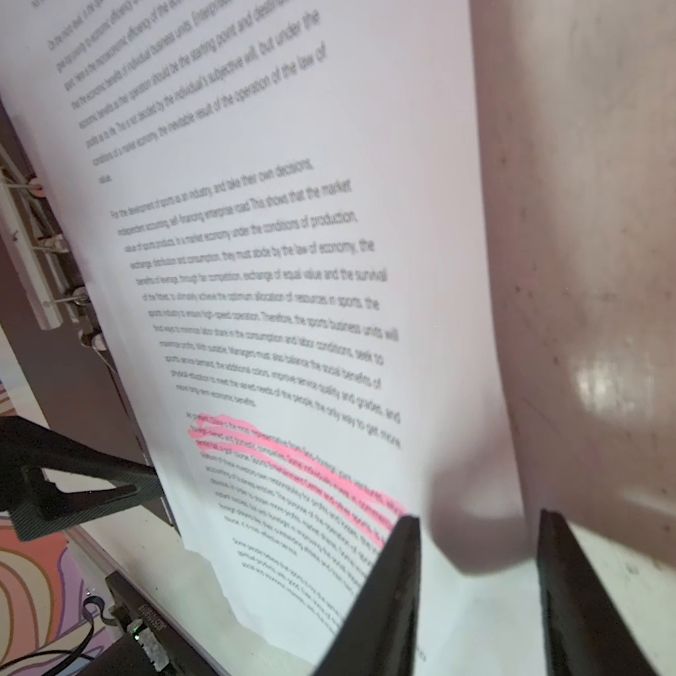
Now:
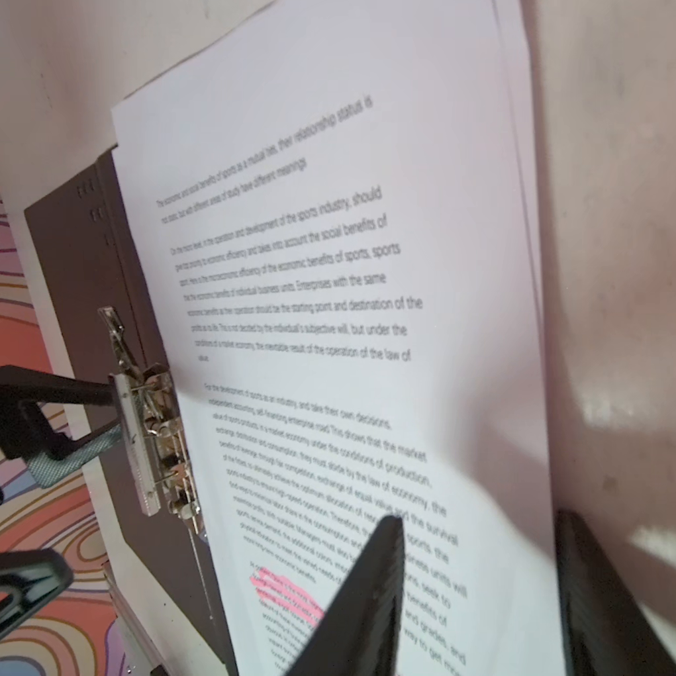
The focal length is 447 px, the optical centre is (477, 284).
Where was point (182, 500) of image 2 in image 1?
[95, 332]
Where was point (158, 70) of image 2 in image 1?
out of view
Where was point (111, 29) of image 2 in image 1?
out of view
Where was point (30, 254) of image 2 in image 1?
out of view
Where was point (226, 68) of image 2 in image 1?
out of view
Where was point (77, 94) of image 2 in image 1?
out of view
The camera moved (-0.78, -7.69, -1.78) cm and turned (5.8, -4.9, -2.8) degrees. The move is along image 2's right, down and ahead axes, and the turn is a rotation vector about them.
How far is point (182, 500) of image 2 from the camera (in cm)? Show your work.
Same point in image 1: (95, 332)
Lens distortion: small, but non-square pixels can throw off triangulation
Depth ~ 24.6 cm
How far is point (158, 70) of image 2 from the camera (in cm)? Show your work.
Same point in image 1: out of view, so can't triangulate
Depth ~ 17.0 cm
